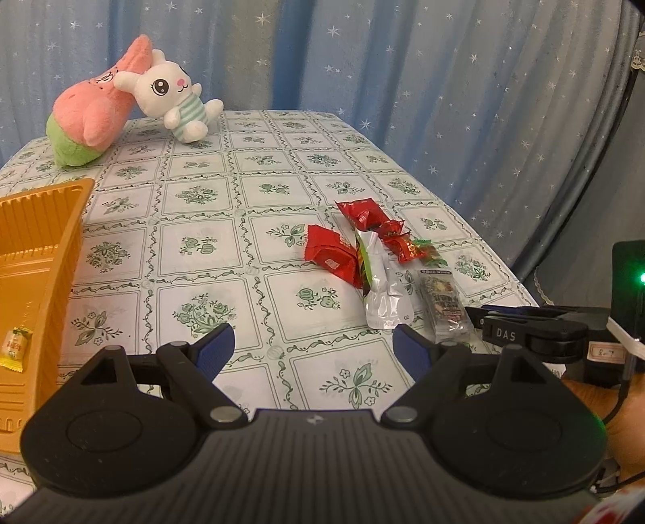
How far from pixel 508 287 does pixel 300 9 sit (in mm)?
738

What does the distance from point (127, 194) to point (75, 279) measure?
0.146 metres

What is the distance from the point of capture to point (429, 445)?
0.049 meters

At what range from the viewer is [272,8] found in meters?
0.479

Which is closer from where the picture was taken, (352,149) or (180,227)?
(180,227)

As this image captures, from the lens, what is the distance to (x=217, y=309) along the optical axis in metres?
0.240

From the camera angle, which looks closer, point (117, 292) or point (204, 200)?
point (117, 292)

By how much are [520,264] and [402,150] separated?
2.513ft

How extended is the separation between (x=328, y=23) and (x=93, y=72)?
0.653 meters

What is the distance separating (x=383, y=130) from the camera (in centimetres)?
81.3

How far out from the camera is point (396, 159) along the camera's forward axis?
33.75 inches

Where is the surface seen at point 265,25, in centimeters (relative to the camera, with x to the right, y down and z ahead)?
(-10.6, -49.6, 50.7)

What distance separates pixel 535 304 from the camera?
0.302 metres

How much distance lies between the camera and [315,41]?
0.614 metres

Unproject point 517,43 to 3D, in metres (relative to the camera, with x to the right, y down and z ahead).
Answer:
(0.617, -0.643, 0.583)

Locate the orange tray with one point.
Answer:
(38, 258)

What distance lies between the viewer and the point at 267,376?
205 millimetres

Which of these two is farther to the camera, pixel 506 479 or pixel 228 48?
pixel 228 48
